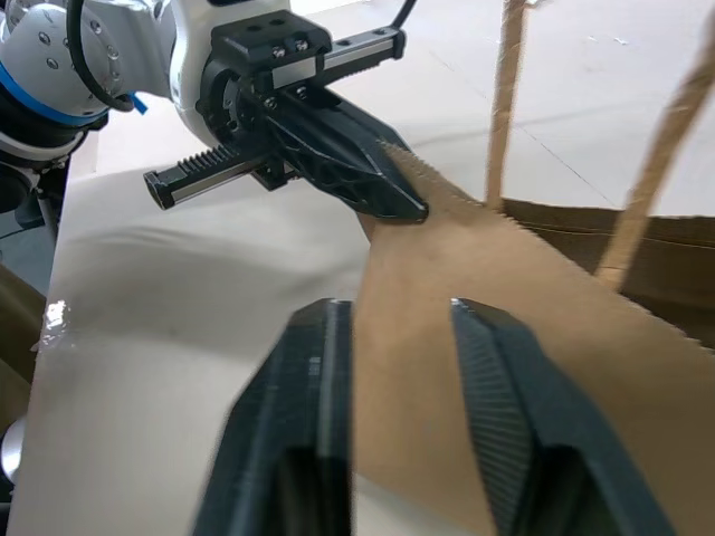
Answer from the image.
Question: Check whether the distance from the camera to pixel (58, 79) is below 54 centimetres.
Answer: Yes

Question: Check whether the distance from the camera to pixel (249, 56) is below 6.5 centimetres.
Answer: No

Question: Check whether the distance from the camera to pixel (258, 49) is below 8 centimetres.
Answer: No

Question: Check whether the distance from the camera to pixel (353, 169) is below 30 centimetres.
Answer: Yes

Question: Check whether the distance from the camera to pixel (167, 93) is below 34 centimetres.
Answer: Yes

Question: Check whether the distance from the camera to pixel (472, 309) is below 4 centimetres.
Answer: No

